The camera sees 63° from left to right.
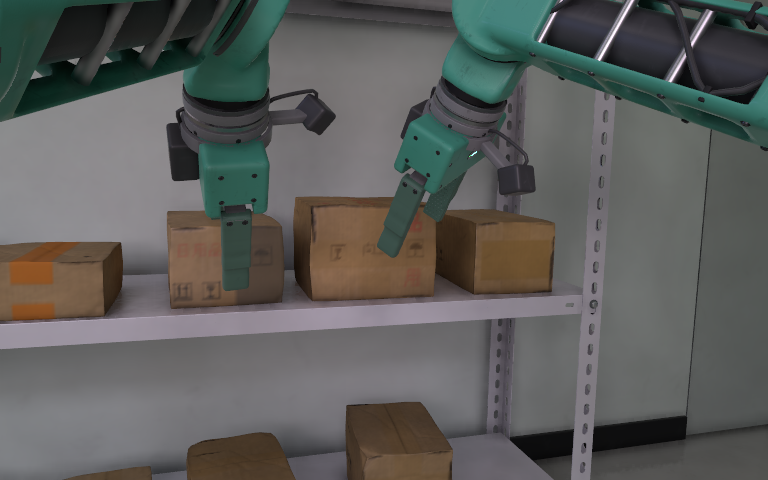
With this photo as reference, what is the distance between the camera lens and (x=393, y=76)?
46.93 inches

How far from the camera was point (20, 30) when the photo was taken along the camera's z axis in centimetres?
19.4

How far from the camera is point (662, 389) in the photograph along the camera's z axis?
4.865ft

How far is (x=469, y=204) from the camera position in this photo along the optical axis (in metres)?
1.27

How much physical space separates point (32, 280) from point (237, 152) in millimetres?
461

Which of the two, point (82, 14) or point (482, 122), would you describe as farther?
point (482, 122)

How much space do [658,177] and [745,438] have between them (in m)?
0.69

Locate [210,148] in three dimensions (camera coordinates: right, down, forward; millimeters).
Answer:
(-127, -67, 458)

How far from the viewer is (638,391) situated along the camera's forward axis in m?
1.46

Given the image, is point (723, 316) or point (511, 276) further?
point (723, 316)

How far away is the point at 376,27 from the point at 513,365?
0.75m

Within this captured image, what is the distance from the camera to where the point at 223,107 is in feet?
1.46

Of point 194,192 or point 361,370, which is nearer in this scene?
point 194,192

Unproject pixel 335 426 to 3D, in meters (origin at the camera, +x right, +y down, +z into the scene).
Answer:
(-0.097, 0.373, 1.250)

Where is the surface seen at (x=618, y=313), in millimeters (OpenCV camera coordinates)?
(532, 167, 1417)

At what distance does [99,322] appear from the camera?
787 millimetres

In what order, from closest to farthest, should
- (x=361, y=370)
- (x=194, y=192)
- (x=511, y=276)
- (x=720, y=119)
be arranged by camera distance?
(x=720, y=119)
(x=511, y=276)
(x=194, y=192)
(x=361, y=370)

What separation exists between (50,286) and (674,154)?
1.26 metres

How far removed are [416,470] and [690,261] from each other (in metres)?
0.88

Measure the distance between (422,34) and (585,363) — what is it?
2.204 feet

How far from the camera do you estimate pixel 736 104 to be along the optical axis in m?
0.34

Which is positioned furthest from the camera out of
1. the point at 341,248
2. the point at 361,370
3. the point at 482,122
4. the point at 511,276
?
the point at 361,370

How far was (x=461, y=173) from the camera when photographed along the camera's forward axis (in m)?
0.59
